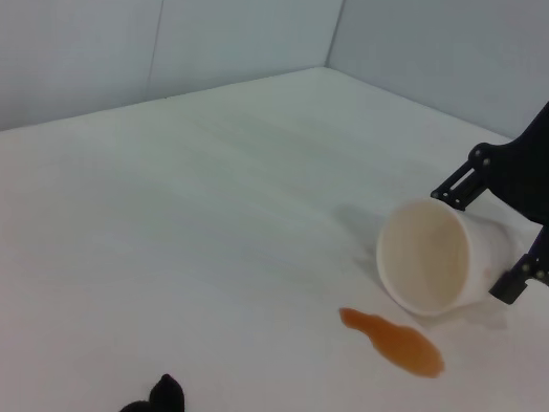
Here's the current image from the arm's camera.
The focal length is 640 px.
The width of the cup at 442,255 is 7.6 cm.
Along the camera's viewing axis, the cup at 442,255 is 39.8 cm out.
